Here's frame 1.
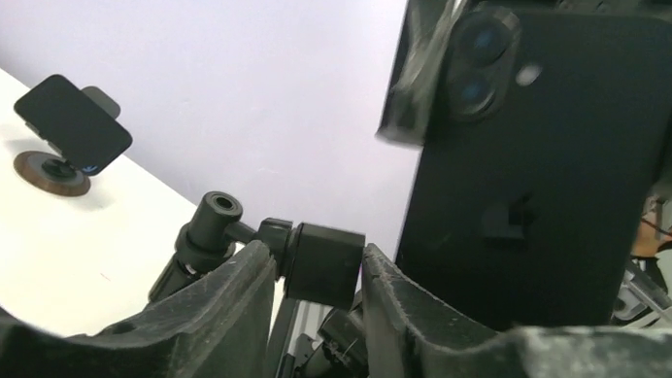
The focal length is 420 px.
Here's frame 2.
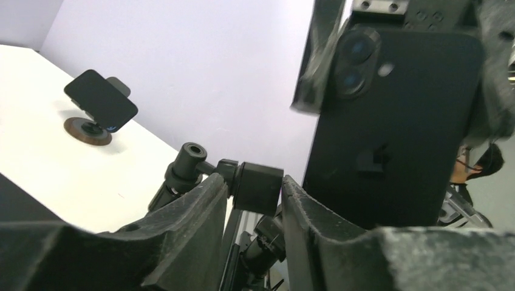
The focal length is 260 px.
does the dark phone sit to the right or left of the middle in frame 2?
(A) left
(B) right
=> A
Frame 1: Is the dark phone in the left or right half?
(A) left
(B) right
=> A
